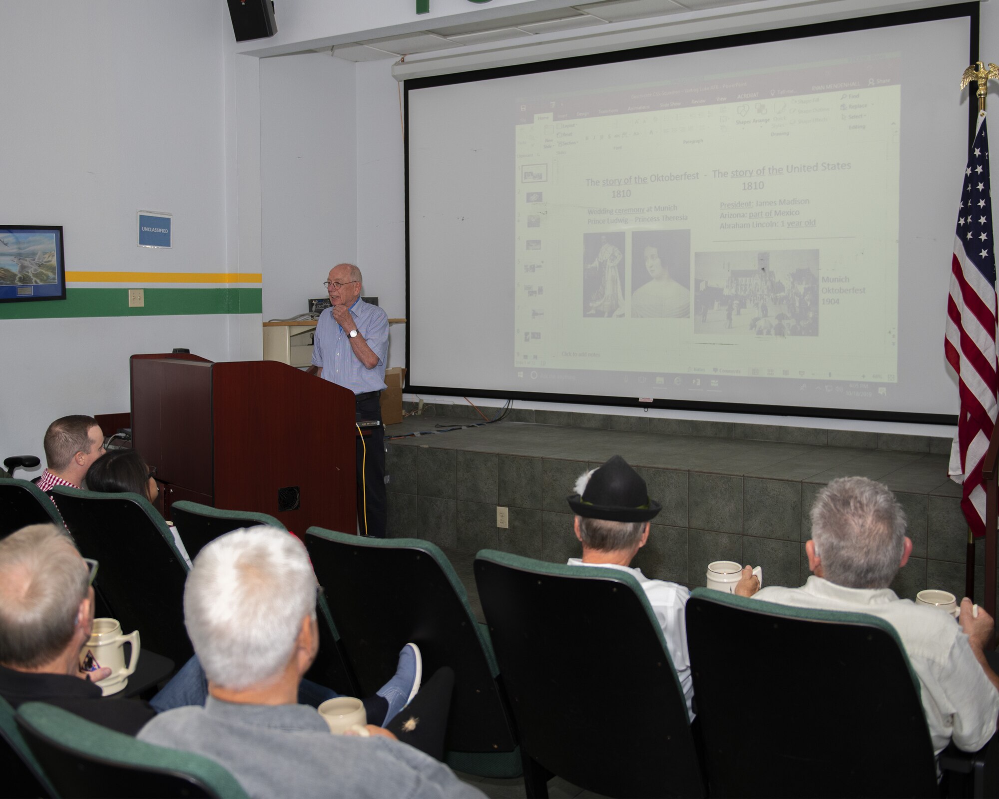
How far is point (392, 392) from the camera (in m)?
6.406
